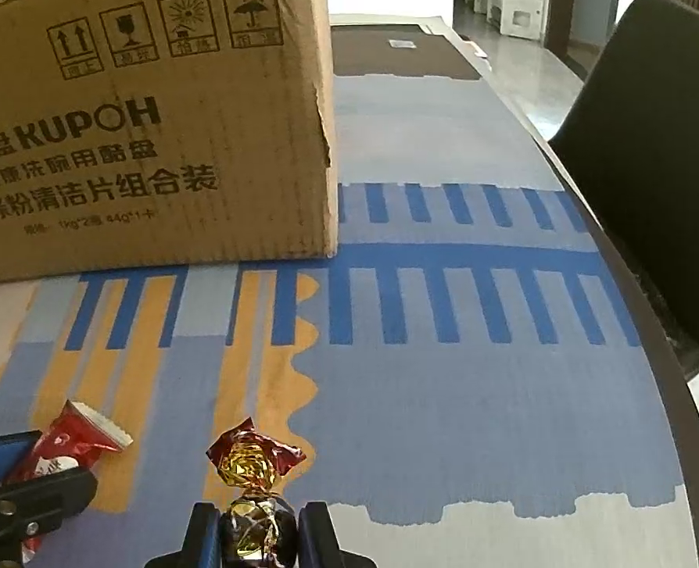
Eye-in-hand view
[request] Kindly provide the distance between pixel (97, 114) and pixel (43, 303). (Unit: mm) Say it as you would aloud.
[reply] one hundred thirteen millimetres
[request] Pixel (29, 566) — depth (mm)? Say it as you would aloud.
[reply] one hundred twenty-three millimetres
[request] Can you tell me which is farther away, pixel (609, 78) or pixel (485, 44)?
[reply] pixel (485, 44)
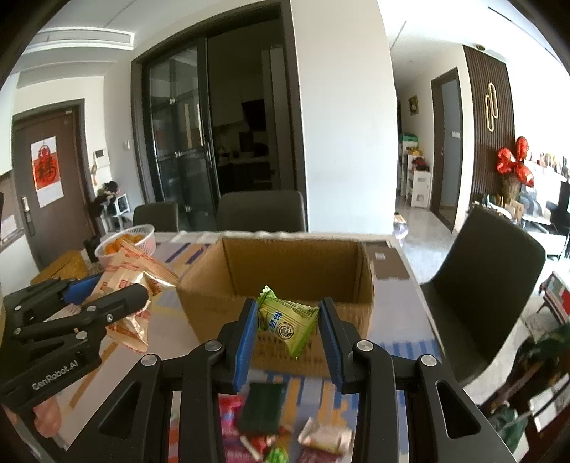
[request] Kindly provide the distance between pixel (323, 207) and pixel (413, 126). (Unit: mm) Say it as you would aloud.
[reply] three thousand three hundred eighty-three millimetres
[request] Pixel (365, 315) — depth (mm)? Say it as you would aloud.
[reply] one hundred ninety-three millimetres
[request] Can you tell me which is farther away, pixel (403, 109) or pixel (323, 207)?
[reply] pixel (403, 109)
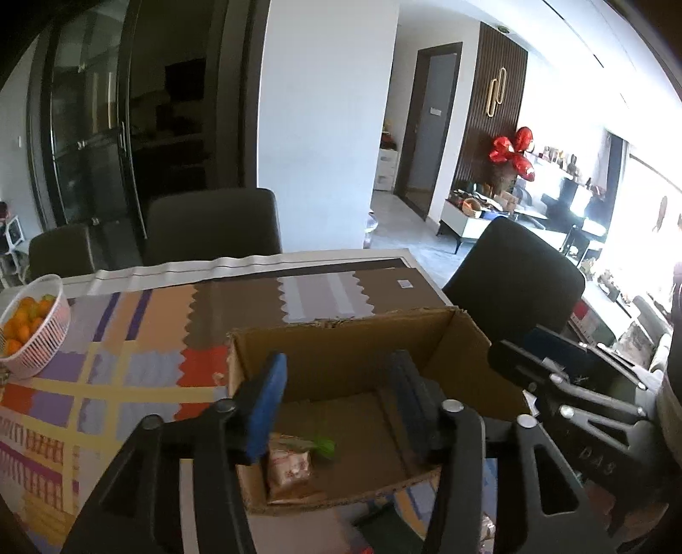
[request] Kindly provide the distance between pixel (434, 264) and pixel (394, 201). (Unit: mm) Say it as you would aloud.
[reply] one thousand four hundred seven millimetres
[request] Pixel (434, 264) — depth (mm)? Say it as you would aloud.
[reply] two thousand sixty-nine millimetres
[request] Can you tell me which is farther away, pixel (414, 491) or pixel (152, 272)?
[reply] pixel (152, 272)
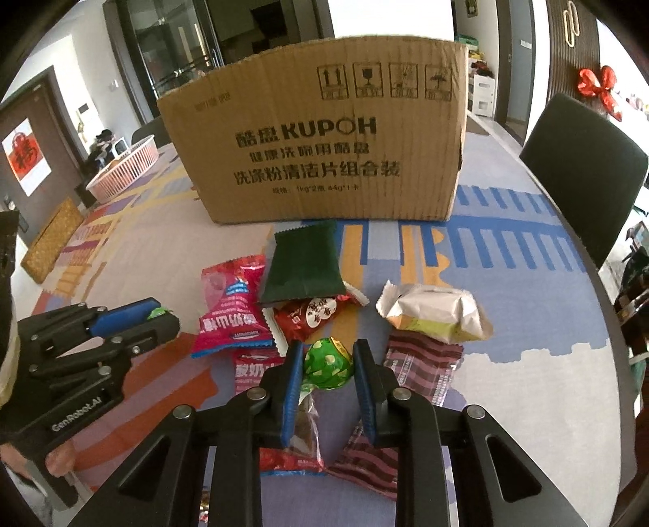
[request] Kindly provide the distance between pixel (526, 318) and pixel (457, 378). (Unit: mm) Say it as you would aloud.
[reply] seventy-two millimetres
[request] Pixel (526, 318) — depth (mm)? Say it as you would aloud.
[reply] one hundred thirty-four millimetres
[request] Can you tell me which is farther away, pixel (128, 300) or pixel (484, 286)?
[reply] pixel (128, 300)
